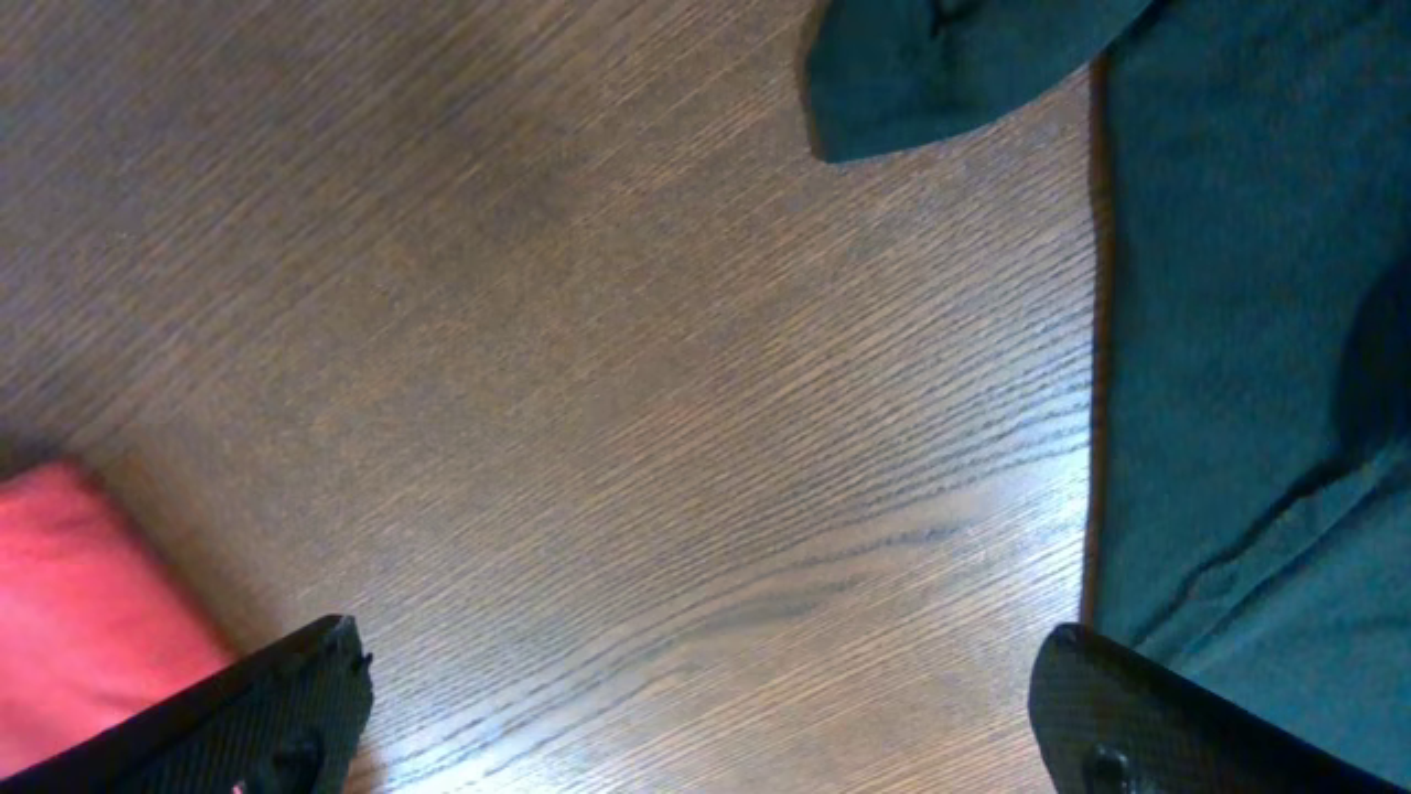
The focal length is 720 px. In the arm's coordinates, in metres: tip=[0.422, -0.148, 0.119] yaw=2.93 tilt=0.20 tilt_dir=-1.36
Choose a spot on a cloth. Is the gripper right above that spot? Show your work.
Cloth: at (111, 642)
Going straight down, the gripper lands at: (736, 410)
Offset right in the image: about -0.228 m
Offset up in the image: about -0.096 m
Image right, in the arm's axes = (cos(yaw), sin(yaw)) = (cos(2.93), sin(2.93)) = (-0.978, 0.210)
Image up, in the arm's axes = (-sin(yaw), cos(yaw)) = (-0.210, -0.978)
Move = offset right * image right + offset up * image up = -0.228 * (-0.978, 0.210) + (-0.096) * (-0.210, -0.978) = (0.243, 0.046) m
Goal = tip + move = (0.422, -0.148) + (0.243, 0.046) = (0.665, -0.102) m
Length of the move = sqrt(0.243^2 + 0.046^2) = 0.247 m
Lined up (within 0.02 m)? 0.247 >= 0.02, so no
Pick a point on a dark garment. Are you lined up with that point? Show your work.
Dark garment: at (1257, 510)
Going straight down, the gripper lands at: (736, 410)
Offset right in the image: about 0.154 m
Offset up in the image: about -0.025 m
Image right, in the arm's axes = (cos(yaw), sin(yaw)) = (cos(2.93), sin(2.93)) = (-0.978, 0.210)
Image up, in the arm's axes = (-sin(yaw), cos(yaw)) = (-0.210, -0.978)
Move = offset right * image right + offset up * image up = 0.154 * (-0.978, 0.210) + (-0.025) * (-0.210, -0.978) = (-0.145, 0.057) m
Goal = tip + move = (0.422, -0.148) + (-0.145, 0.057) = (0.277, -0.091) m
Length of the move = sqrt((-0.145)^2 + 0.057^2) = 0.156 m
Lined up (within 0.02 m)? 0.156 >= 0.02, so no
